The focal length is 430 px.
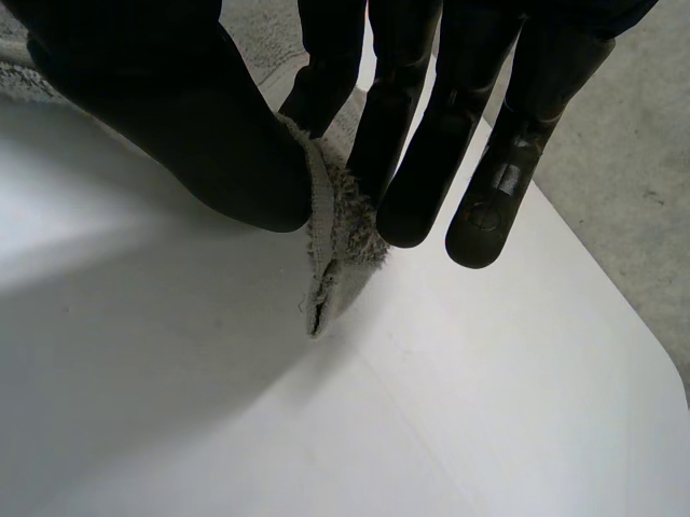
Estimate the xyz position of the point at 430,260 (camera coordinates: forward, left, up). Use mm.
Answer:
(297, -62, -4)

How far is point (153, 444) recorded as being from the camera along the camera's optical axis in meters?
0.128

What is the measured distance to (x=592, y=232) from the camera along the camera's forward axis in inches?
24.62

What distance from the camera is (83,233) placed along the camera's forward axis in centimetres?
15.0

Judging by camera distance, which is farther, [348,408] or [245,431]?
[348,408]

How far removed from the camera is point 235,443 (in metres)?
0.144

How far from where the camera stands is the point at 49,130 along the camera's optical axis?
0.164m

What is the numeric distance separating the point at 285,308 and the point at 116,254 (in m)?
0.071

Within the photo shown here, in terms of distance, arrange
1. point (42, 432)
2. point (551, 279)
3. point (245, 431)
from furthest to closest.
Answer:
point (551, 279), point (245, 431), point (42, 432)

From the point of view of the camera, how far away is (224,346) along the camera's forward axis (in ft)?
0.528

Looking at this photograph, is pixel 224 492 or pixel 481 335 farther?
pixel 481 335

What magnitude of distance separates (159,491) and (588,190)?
66.0cm

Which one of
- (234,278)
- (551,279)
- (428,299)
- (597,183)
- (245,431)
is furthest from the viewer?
(597,183)

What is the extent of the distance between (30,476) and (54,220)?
0.081 m

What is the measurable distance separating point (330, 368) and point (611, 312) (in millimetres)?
488

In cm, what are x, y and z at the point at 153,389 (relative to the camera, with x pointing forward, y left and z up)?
(13.6, 6.0, -4.3)

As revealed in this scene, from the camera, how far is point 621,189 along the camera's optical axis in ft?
1.935

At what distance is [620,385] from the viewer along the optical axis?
411 mm

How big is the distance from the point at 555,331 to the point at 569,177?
0.340 meters

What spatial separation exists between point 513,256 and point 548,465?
0.649 feet

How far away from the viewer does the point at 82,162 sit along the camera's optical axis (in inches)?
6.50

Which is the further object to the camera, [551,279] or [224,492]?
[551,279]

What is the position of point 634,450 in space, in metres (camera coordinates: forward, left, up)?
(0.353, -0.246, -0.164)
